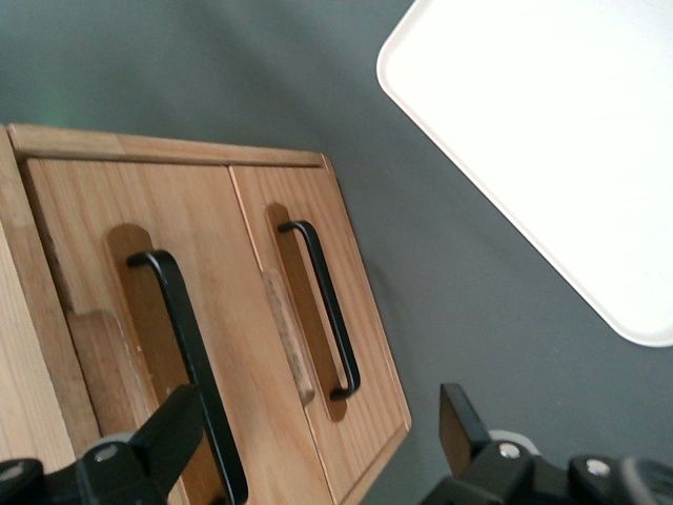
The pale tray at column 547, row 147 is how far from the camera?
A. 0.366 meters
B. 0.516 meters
A. 0.366 meters
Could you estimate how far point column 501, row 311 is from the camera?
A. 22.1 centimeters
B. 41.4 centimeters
B. 41.4 centimeters
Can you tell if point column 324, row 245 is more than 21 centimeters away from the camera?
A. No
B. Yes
B. Yes
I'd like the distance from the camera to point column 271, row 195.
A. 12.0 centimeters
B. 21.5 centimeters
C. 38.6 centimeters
C. 38.6 centimeters
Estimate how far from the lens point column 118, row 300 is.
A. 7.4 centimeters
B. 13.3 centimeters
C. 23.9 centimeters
C. 23.9 centimeters
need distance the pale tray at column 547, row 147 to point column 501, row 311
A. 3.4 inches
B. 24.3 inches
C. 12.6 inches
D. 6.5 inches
D. 6.5 inches
